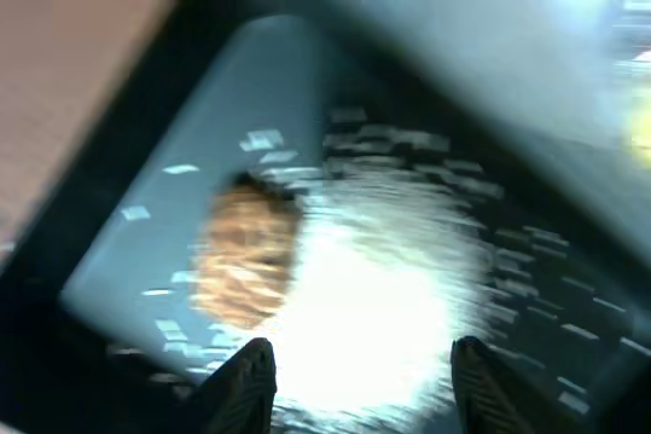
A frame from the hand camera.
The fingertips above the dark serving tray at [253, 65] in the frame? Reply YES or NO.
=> NO
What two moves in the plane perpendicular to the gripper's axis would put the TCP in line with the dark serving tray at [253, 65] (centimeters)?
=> 4.5 left and 5.8 up
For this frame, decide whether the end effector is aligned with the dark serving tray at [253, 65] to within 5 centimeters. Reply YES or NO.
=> NO
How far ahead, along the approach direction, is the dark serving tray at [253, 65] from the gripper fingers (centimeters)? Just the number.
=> 9.9
